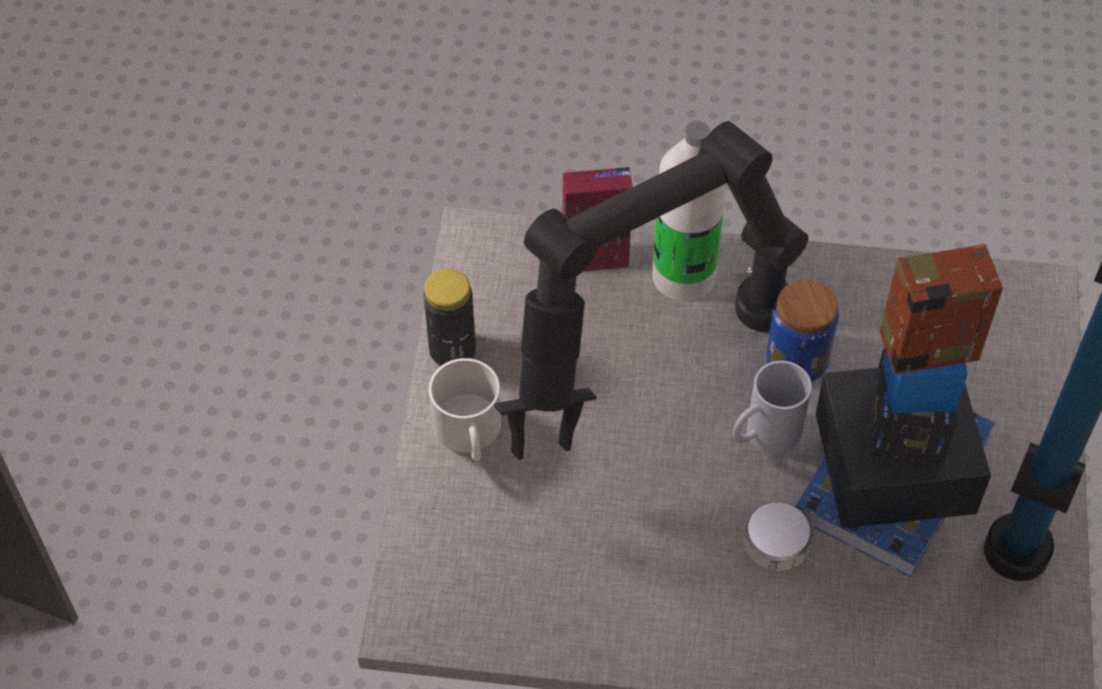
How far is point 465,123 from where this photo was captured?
3987 millimetres

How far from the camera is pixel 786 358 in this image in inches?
99.42

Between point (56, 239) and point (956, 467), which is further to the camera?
point (56, 239)

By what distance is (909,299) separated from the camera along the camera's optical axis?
211.0 cm

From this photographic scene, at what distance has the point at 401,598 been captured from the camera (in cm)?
239.6

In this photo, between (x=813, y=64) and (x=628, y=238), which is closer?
(x=628, y=238)

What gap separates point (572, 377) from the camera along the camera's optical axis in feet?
7.684

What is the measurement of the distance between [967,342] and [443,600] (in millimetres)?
716

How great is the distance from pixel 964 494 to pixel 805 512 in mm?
200

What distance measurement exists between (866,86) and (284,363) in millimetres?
1358

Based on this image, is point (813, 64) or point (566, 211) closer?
point (566, 211)

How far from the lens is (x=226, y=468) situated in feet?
11.588

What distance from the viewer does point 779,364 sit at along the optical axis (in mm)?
2459

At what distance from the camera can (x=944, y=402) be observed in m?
2.269

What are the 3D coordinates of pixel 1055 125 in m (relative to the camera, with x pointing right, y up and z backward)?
(1.042, 0.453, -3.980)

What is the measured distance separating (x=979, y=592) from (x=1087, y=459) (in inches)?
48.40

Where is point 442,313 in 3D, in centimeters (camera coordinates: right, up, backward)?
(-14.0, 3.9, -247.6)

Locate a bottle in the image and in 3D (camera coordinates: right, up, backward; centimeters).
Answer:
(688, 231), at (17.9, 14.8, -251.3)
